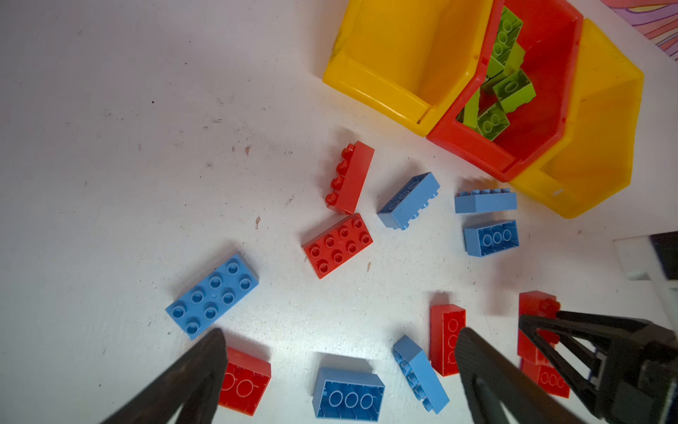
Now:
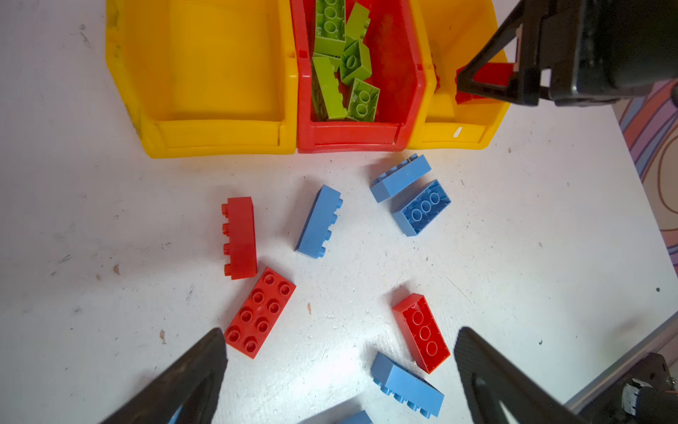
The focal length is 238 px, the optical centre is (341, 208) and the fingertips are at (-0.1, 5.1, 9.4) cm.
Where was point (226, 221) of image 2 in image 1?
[342, 159]
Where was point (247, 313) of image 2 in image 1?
[331, 240]
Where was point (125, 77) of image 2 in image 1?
[356, 11]
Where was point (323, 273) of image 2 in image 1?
[390, 244]
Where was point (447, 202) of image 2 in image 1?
[515, 244]
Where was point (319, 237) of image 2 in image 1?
[409, 213]
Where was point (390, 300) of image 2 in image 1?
[431, 299]
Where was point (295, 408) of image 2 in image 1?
[325, 339]
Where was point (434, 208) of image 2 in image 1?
[503, 244]
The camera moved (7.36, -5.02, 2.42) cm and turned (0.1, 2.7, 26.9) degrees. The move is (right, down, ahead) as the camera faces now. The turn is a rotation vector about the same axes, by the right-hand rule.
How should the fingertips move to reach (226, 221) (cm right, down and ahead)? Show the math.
In image 1: (342, 159)
Lens distortion: small
Corrected for the turn = (342, 159) rotated by (-0.1, -2.7, -26.9) degrees = (309, 167)
Disparity in x = 309 - 226 = 83 px
Pixels from centre = 309 - 341 = -32 px
Depth = (focal length * move right - pixels from centre * move ahead) / disparity = (238 * 7.36 - (-32) * 2.42) / 83 = (1751.68 - (-77.44)) / 83 = 1829.12 / 83 = 22.0 cm
Right of the camera = (x - centre x) * depth / focal length = (226 - 341) * 22.0 / 238 = -10.6 cm
Down from the camera = (y - centre y) * depth / focal length = (221 - 208) * 22.0 / 238 = 1.2 cm
From the fingertips = (right, down, depth) - fingertips = (-10.6, 1.2, 22.0) - (-0.1, 5.1, 9.4) = (-10.5, -3.9, 12.6) cm
Is that point where the fingertips would close? no
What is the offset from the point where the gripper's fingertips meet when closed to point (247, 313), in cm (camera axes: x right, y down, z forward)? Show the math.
In image 1: (331, 240)
Lens distortion: small
Corrected for the turn = (331, 240) rotated by (-0.1, -2.7, -26.9) degrees = (336, 244)
Disparity in x = 336 - 247 = 89 px
Pixels from centre = 336 - 341 = -5 px
Depth = (focal length * move right - pixels from centre * move ahead) / disparity = (238 * 7.36 - (-5) * 2.42) / 89 = (1751.68 - (-12.1)) / 89 = 1763.78 / 89 = 19.8 cm
Right of the camera ~ -7.9 cm
Down from the camera ~ 8.2 cm
From the fingertips = (right, down, depth) - fingertips = (-7.9, 8.2, 19.8) - (-0.1, 5.1, 9.4) = (-7.8, 3.1, 10.4) cm
Is that point where the fingertips would close? no
